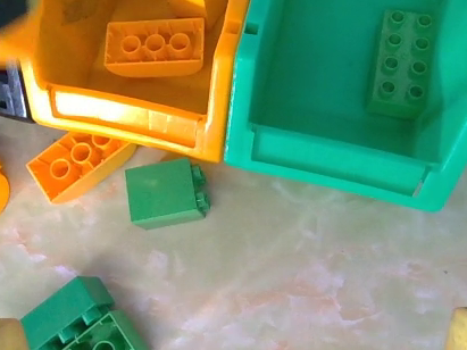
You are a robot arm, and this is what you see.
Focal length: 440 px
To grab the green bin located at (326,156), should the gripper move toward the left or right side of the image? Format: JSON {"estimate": "right"}
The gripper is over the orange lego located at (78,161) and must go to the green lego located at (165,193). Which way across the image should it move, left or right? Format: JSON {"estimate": "right"}
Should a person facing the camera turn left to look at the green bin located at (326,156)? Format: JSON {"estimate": "yes"}
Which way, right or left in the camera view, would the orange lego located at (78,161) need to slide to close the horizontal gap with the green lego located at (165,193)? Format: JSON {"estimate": "right"}
